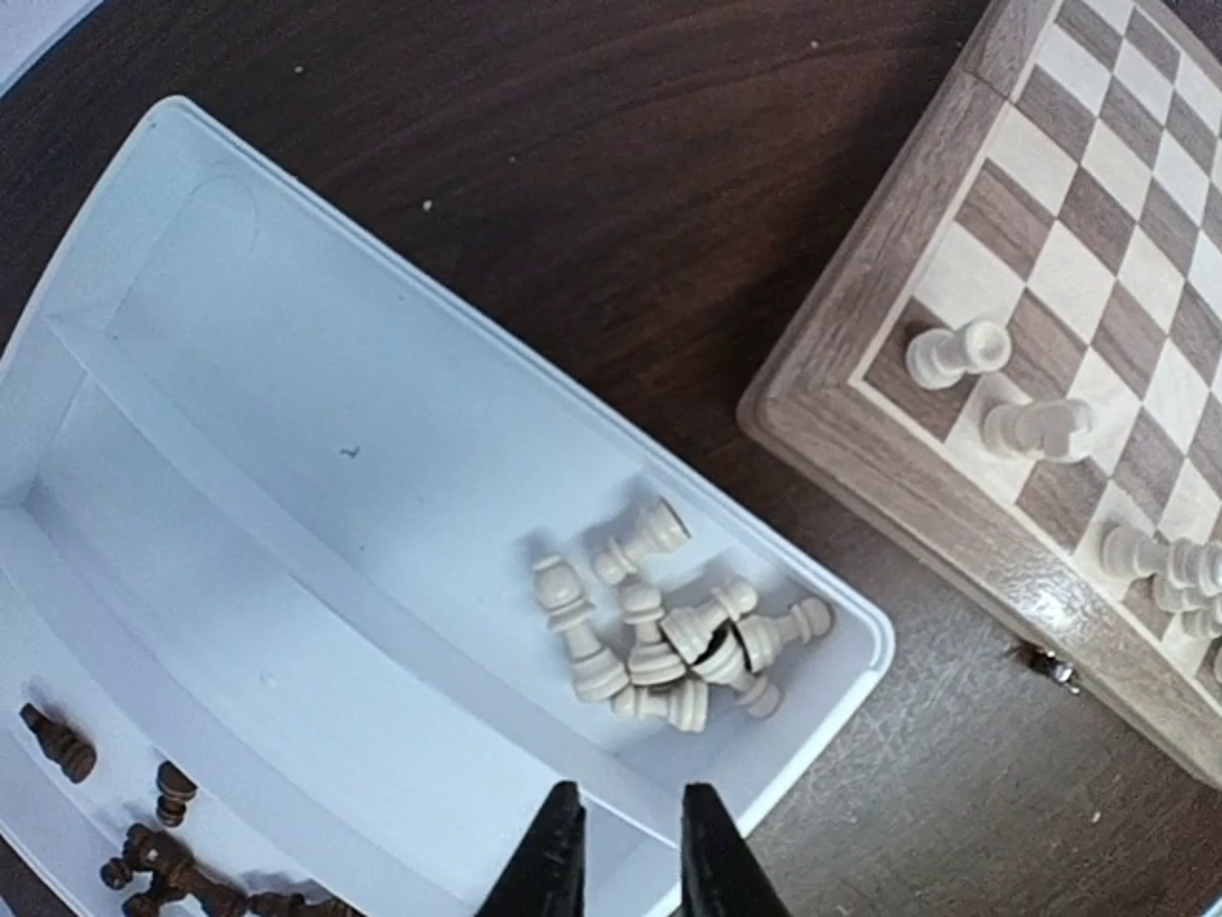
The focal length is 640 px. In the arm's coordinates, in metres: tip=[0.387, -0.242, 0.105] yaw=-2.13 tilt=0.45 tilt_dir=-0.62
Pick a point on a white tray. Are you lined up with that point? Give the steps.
White tray: at (277, 612)
Where the gripper would land: (626, 675)
Gap right in the picture ≈ -0.110 m
Gap up in the picture ≈ 0.011 m
Picture right, in the arm's axes = (cos(yaw), sin(yaw)) = (cos(-2.13), sin(-2.13)) = (-0.531, -0.848)
Picture up, in the arm's axes = (-sin(yaw), cos(yaw)) = (0.848, -0.531)
Move = gap right · picture right + gap up · picture up = -0.110 · (-0.531, -0.848) + 0.011 · (0.848, -0.531) = (0.068, 0.087) m
Goal = tip + move = (0.387, -0.242) + (0.068, 0.087) = (0.455, -0.155) m
Length of the move = √(0.068² + 0.087²) = 0.110 m
Lined up (within 0.02 m)? 0.110 ≥ 0.02, so no
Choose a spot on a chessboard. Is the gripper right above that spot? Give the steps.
Chessboard: at (1045, 209)
Where the gripper would land: (626, 675)
Gap right in the picture ≈ 0.134 m
Gap up in the picture ≈ 0.140 m
Picture right, in the arm's axes = (cos(yaw), sin(yaw)) = (cos(-2.13), sin(-2.13)) = (-0.531, -0.848)
Picture up, in the arm's axes = (-sin(yaw), cos(yaw)) = (0.848, -0.531)
Move = gap right · picture right + gap up · picture up = 0.134 · (-0.531, -0.848) + 0.140 · (0.848, -0.531) = (0.048, -0.188) m
Goal = tip + move = (0.387, -0.242) + (0.048, -0.188) = (0.435, -0.430) m
Length of the move = √(0.048² + (-0.188)²) = 0.194 m
Lined up (within 0.02 m)? 0.194 ≥ 0.02, so no
